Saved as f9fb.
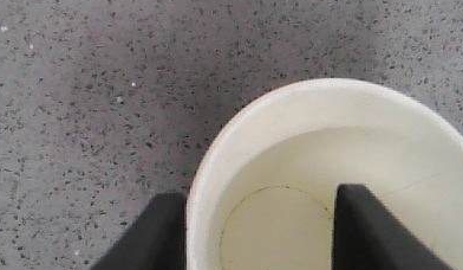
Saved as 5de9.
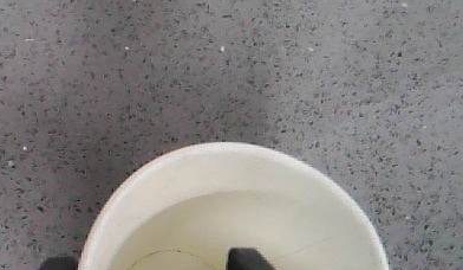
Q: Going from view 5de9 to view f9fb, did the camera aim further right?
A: no
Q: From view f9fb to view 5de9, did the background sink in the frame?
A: yes
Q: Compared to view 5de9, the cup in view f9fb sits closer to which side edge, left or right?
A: right
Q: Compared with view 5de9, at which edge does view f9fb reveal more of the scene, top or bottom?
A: bottom
